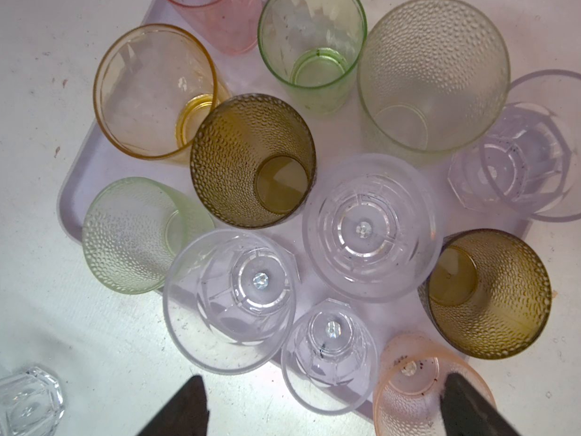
Prompt: Is the lavender tray seen at 75,195 right of the gripper or left of it? Answer in a sentence.
Response: In the photo, the lavender tray seen at 75,195 is found to the left of the gripper.

Prompt: Along the gripper's pointing direction, would the lavender tray seen at 75,195 lie beyond a 400 mm advance?
Response: No

